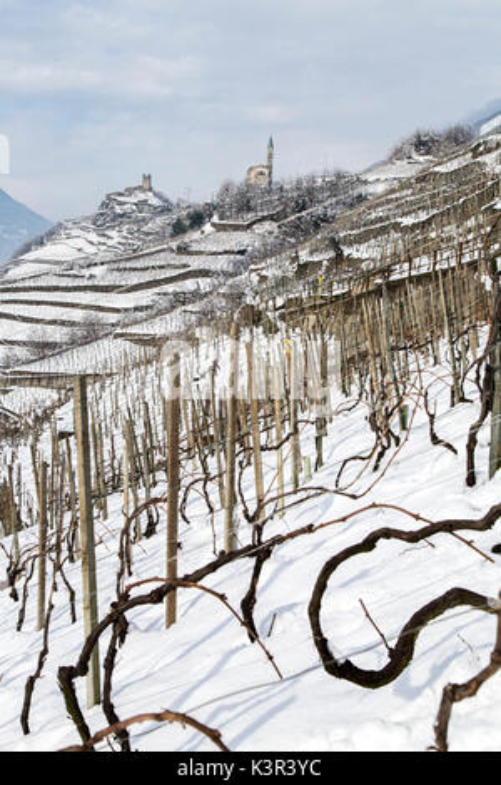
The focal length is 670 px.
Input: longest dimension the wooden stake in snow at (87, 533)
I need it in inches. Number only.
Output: 70.9
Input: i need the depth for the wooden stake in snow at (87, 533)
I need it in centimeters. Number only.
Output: 369.1
